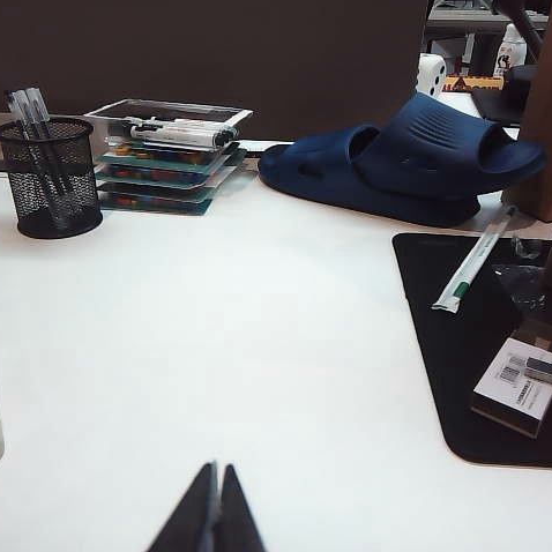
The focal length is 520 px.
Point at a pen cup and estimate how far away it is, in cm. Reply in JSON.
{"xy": [49, 170], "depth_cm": 49.4}
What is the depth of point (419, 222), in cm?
55.8
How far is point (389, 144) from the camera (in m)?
0.54
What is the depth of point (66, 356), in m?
0.36
